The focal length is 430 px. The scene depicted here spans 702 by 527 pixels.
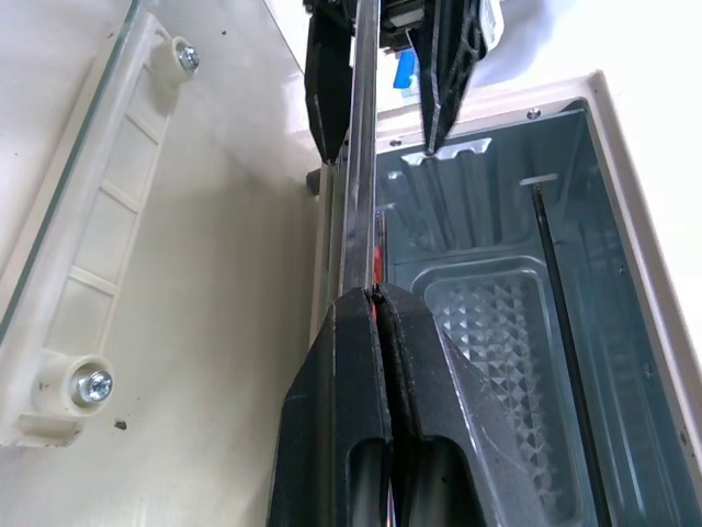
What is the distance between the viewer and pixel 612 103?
23.4cm

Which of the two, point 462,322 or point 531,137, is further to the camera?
point 462,322

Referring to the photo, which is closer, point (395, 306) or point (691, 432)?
point (395, 306)

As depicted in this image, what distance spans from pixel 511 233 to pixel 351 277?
305mm

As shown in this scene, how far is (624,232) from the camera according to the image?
211mm

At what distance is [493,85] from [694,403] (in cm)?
20.4

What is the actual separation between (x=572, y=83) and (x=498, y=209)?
0.116 m

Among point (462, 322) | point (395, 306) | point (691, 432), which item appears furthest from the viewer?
point (462, 322)

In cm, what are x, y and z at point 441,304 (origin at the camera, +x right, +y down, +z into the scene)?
(8.9, 3.9, 40.0)

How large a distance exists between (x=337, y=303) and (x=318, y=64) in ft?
0.458

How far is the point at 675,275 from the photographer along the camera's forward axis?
0.190 metres

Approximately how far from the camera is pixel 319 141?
8.06 inches

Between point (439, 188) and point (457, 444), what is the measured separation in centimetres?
29.7

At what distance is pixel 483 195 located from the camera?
33.8 centimetres

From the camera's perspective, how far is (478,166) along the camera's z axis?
30.8 centimetres

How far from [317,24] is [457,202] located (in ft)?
0.658

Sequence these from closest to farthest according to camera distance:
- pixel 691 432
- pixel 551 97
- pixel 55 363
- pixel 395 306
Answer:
pixel 395 306
pixel 55 363
pixel 691 432
pixel 551 97

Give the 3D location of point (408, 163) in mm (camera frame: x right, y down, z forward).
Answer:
(45, -71, 309)

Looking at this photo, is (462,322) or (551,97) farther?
(462,322)

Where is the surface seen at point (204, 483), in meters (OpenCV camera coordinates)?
(-0.062, 0.098, 0.190)

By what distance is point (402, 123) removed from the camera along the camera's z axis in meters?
0.291

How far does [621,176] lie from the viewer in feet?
0.720

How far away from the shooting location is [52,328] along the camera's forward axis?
120 mm
